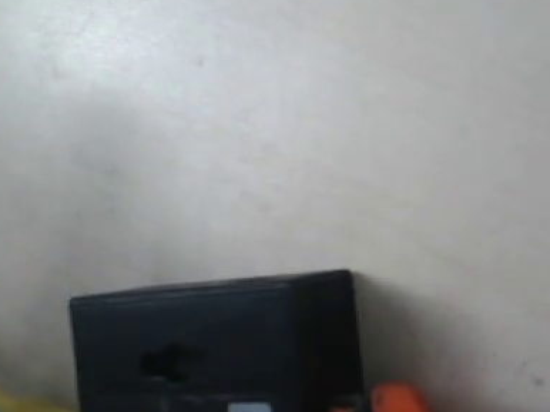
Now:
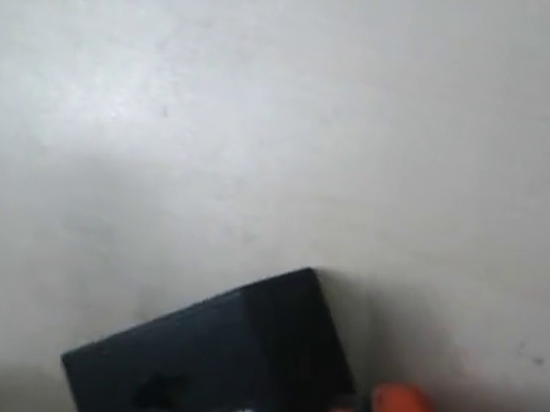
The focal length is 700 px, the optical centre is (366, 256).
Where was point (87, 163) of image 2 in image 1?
[107, 97]
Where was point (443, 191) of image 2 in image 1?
[478, 198]
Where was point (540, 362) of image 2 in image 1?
[544, 385]
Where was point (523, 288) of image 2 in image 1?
[541, 309]
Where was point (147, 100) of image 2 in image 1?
[183, 45]
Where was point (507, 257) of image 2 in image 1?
[531, 276]
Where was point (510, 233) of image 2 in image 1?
[539, 252]
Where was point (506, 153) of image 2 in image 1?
out of view
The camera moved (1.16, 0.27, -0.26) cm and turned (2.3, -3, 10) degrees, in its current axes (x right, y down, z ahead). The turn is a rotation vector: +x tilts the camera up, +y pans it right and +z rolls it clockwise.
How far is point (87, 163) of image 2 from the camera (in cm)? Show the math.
In image 1: (107, 97)
Lens distortion: small
Corrected for the turn = (107, 97) rotated by (-2.3, 3, -10) degrees = (129, 172)
Shift in x = 129 - 87 = 42 px
Pixels from centre = 129 - 366 = -237 px
Depth = (focal length × move right - pixels from centre × move ahead) / shift = (700 × 1.16 - (-237) × (-0.26)) / 42 = (812 - 61.62) / 42 = 750.38 / 42 = 17.9 cm
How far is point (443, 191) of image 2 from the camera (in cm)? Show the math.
In image 1: (478, 198)
Lens distortion: small
Corrected for the turn = (478, 198) rotated by (-2.3, 3, -10) degrees = (506, 204)
Shift in x = 506 - 443 = 63 px
Pixels from centre = 506 - 366 = 140 px
Depth = (focal length × move right - pixels from centre × move ahead) / shift = (700 × 1.16 - 140 × (-0.26)) / 63 = (812 - (-36.4)) / 63 = 848.4 / 63 = 13.5 cm
